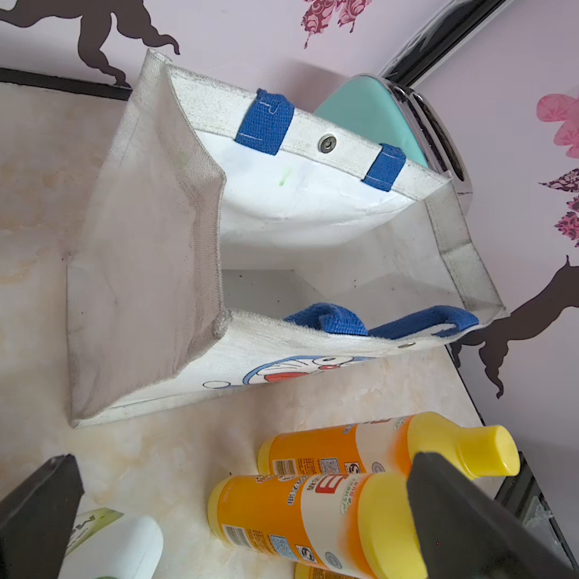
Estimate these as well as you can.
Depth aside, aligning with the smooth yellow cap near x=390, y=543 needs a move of 0.081 m to the right and 0.125 m down.
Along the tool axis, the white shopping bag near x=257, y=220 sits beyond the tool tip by 0.259 m.
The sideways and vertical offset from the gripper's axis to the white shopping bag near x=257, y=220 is 0.015 m to the right and 0.023 m down.
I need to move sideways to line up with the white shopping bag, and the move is 0.015 m to the right.
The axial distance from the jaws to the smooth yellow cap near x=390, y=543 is 0.051 m.
